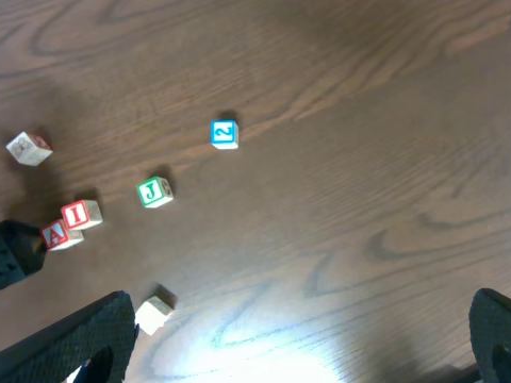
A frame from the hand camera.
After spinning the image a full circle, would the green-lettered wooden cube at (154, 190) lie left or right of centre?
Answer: Left
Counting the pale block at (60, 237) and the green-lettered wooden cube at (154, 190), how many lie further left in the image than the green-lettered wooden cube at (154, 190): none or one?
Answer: One
